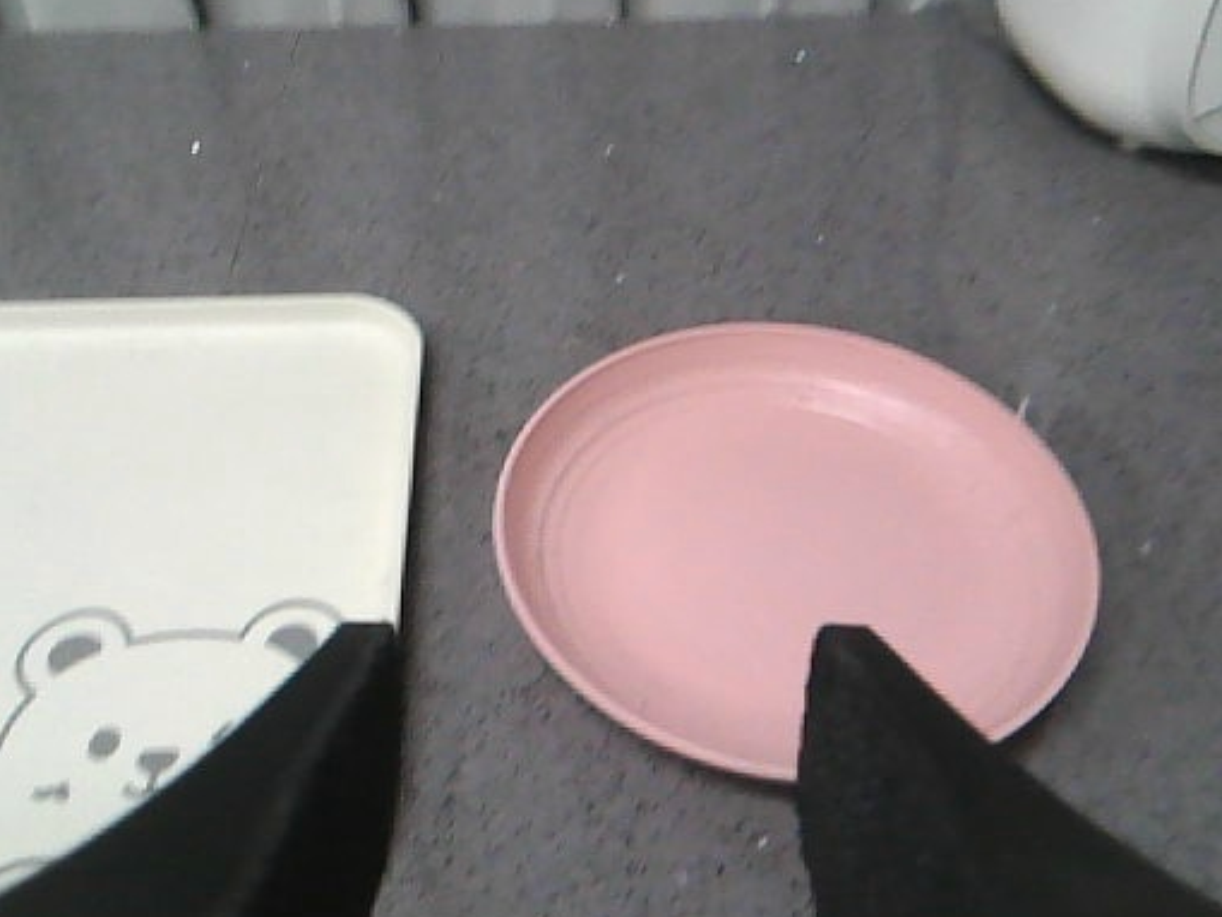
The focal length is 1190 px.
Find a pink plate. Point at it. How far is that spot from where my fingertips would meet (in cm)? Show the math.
Where the fingertips would meet: at (608, 710), depth ≈ 12.0 cm
Pink plate: at (735, 488), depth ≈ 43.5 cm
Forward = object depth - fingertip depth = 43.5 - 12.0 = 31.5 cm
Right of the fingertips ≈ 4.7 cm
Down from the fingertips ≈ -0.3 cm
Distance = √(forward² + right² + down²) = √(31.5² + 4.7² + (-0.3)²) = 31.9 cm
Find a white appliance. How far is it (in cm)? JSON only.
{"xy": [1194, 8], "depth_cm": 52.9}
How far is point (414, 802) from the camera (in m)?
0.355
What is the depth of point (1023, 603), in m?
0.389
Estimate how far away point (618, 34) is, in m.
0.721
